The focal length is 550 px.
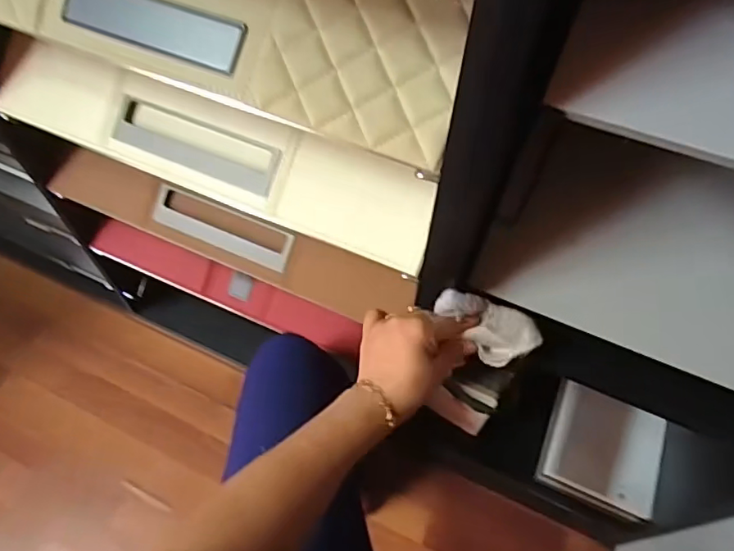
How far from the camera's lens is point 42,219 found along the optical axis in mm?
1011

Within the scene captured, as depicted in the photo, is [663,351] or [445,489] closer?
[663,351]

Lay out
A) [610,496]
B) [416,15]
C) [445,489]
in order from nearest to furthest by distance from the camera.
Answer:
[416,15] → [610,496] → [445,489]

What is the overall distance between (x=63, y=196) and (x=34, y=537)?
22.37 inches

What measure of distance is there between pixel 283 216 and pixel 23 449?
68.5 centimetres

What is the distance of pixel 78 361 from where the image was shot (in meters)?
1.099

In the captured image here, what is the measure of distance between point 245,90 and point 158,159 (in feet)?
0.699

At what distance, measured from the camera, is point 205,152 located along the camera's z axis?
58.0 centimetres

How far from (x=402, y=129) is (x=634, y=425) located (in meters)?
0.655

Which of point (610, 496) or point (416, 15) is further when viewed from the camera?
point (610, 496)

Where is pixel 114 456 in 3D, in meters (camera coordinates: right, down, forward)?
(-0.452, 0.321, 0.986)

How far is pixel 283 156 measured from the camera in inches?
21.94

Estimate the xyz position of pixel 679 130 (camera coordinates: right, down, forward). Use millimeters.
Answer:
(223, -104, 396)

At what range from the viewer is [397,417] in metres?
0.461

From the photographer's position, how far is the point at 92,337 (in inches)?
43.68

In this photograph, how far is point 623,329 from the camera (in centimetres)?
53.5

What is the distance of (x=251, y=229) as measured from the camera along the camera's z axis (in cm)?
69.5

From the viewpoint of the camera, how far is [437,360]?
0.487 meters

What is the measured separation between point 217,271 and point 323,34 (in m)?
0.490

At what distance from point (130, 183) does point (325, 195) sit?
1.043ft

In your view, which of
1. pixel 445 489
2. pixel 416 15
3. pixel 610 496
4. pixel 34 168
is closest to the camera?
pixel 416 15

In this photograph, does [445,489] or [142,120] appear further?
[445,489]

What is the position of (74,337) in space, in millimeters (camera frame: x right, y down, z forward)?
(-592, 124, 1107)
